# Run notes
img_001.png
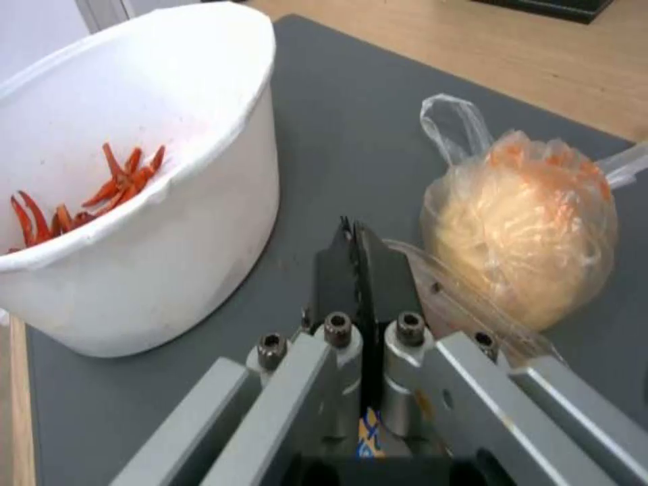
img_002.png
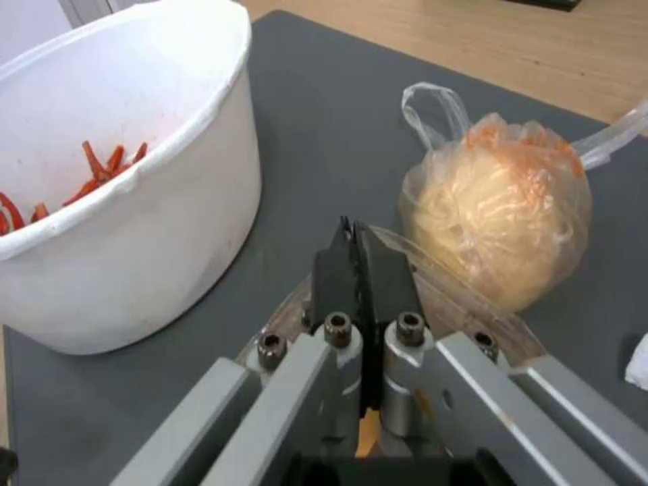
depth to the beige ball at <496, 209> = 15.4 cm
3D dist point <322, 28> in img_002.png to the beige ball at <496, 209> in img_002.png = 35.9 cm
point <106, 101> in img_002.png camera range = 30.5 cm
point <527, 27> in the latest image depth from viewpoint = 35.2 cm
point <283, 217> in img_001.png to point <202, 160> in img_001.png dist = 11.1 cm
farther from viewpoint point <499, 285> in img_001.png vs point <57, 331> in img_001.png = Point <57, 331> in img_001.png
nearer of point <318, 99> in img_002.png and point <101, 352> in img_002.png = Point <101, 352> in img_002.png
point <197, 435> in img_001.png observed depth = 6.1 cm
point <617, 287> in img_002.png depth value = 17.4 cm
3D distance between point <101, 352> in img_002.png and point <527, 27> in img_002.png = 45.3 cm
